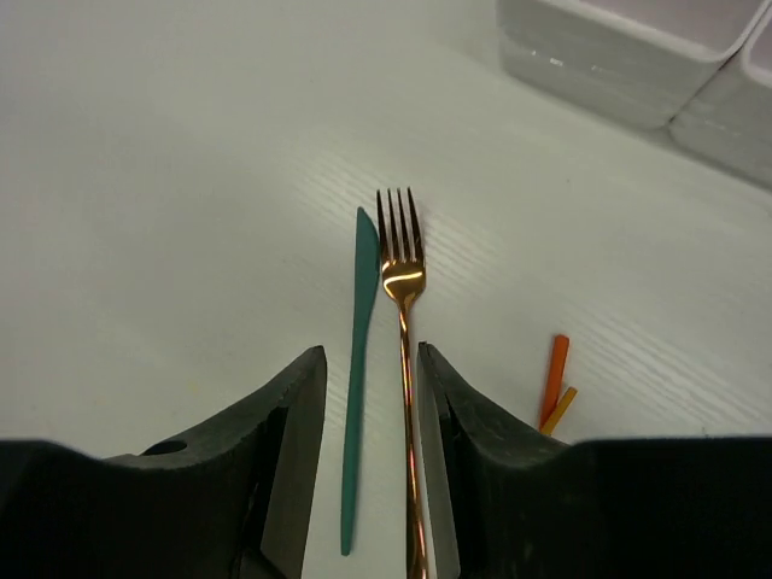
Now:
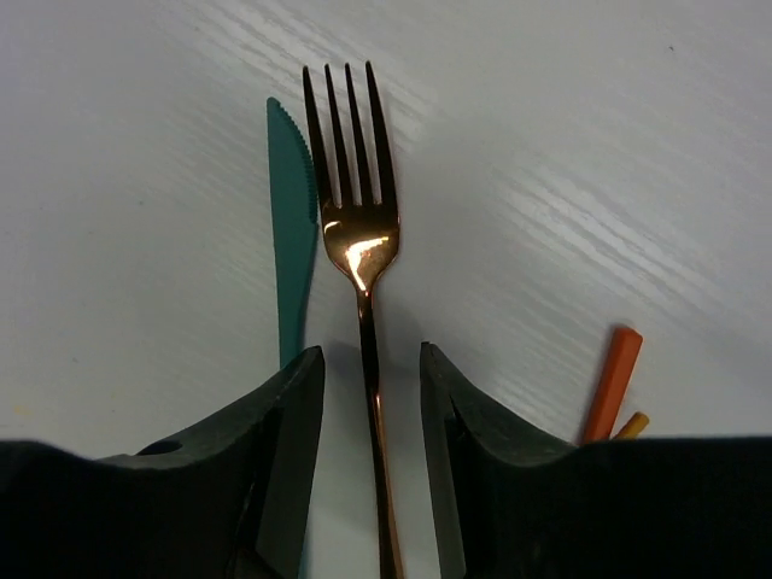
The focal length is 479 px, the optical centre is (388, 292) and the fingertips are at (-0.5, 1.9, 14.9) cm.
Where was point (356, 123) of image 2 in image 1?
[402, 219]
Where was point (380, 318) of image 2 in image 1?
[412, 328]
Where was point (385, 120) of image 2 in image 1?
[418, 217]
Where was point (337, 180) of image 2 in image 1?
[391, 249]
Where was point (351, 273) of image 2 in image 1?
[396, 298]
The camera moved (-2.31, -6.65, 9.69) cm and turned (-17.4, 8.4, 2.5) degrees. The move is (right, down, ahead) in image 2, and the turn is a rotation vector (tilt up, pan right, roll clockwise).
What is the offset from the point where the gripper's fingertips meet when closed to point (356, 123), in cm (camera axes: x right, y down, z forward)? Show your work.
In image 1: (402, 219)
Lens distortion: small
Corrected for the turn = (402, 219) rotated by (17.4, -8.4, -2.5) degrees = (322, 57)
Shift in y = 57 − 123 = -66 px
Pixels from centre = 57 − 292 = -235 px
Depth = (focal length × move down − pixels from centre × move ahead) / shift = (479 × (-6.65) − (-235) × 9.69) / (-66) = (-3185.35 − (-2277.15)) / (-66) = -908.2 / (-66) = 13.8 cm
Right of the camera = (x − centre x) × depth / focal length = (356 − 388) × 13.8 / 479 = -0.9 cm
Down from the camera = (y − centre y) × depth / focal length = (123 − 292) × 13.8 / 479 = -4.9 cm
From the fingertips = (right, down, depth) − fingertips = (-0.9, -4.9, 13.8) − (-0.5, 1.9, 14.9) = (-0.4, -6.8, -1.1) cm
Would closing now pinch that exact spot? no
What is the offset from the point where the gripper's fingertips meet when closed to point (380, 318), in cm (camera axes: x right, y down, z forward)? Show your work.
In image 1: (412, 328)
Lens distortion: small
Corrected for the turn = (412, 328) rotated by (17.4, -8.4, -2.5) degrees = (339, 181)
Shift in y = 181 − 318 = -137 px
Pixels from centre = 181 − 292 = -111 px
Depth = (focal length × move down − pixels from centre × move ahead) / shift = (479 × (-6.65) − (-111) × 9.69) / (-137) = (-3185.35 − (-1075.59)) / (-137) = -2109.76 / (-137) = 15.4 cm
Right of the camera = (x − centre x) × depth / focal length = (380 − 388) × 15.4 / 479 = -0.3 cm
Down from the camera = (y − centre y) × depth / focal length = (318 − 292) × 15.4 / 479 = 0.8 cm
From the fingertips = (right, down, depth) − fingertips = (-0.3, 0.8, 15.4) − (-0.5, 1.9, 14.9) = (0.2, -1.1, 0.5) cm
Would closing now pinch that exact spot? maybe
